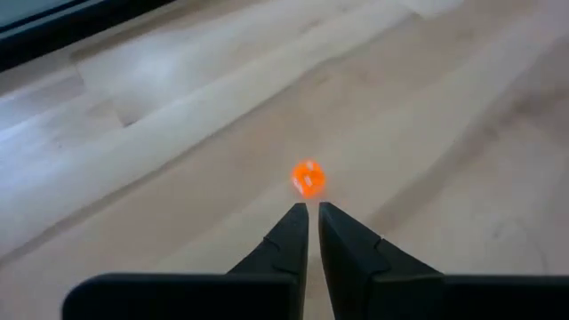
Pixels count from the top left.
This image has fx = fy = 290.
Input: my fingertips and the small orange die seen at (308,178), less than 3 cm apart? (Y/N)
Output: N
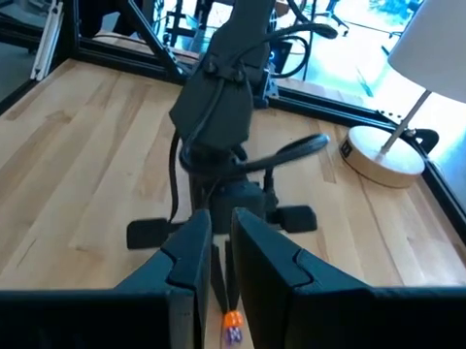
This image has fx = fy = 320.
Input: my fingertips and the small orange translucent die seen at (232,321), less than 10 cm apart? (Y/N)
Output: N
